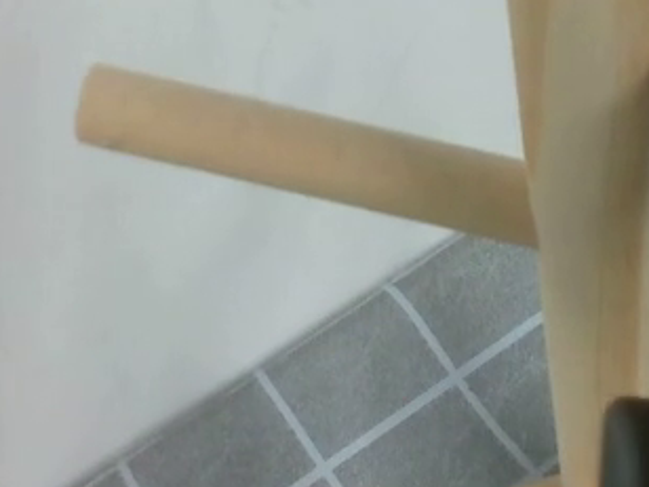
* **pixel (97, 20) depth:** 296 millimeters.
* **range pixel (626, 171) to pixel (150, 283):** 224 millimeters.
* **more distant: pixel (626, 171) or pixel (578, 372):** Pixel (578, 372).
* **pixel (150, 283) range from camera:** 351 millimeters.
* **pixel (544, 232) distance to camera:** 158 millimeters.
